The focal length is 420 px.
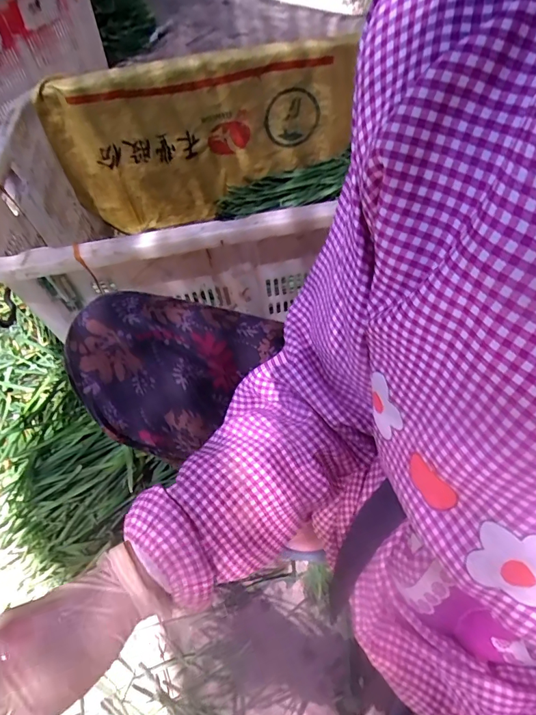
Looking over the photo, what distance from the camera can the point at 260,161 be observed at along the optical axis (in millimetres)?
919

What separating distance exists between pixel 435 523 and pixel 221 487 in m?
0.14

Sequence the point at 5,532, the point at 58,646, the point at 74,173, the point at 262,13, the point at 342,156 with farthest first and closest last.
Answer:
the point at 262,13
the point at 342,156
the point at 74,173
the point at 5,532
the point at 58,646

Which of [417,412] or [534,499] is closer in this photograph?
[534,499]

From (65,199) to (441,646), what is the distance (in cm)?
84.3

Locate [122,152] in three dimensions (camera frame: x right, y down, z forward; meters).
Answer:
(-0.279, -0.394, 0.804)

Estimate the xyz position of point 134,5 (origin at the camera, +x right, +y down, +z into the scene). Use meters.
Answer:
(-0.545, -1.438, 1.711)

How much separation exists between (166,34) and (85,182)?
4.765 feet

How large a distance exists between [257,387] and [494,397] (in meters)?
0.21

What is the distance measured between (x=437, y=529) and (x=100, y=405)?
284 mm

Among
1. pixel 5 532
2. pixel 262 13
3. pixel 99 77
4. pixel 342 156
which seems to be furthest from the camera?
pixel 262 13

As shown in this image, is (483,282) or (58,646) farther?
(58,646)

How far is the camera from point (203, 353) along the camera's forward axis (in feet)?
1.21

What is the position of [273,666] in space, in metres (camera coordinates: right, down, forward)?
(0.008, 0.402, 0.546)

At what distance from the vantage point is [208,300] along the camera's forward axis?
599mm

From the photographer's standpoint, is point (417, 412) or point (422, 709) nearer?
point (417, 412)

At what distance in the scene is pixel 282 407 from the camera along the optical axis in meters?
0.35

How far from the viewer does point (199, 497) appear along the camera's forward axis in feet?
0.96

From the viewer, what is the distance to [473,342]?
16.0cm

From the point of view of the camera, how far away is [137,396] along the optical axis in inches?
13.75

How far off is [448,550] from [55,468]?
48.5 cm

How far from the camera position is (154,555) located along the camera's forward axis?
270 millimetres

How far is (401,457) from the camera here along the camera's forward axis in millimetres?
247
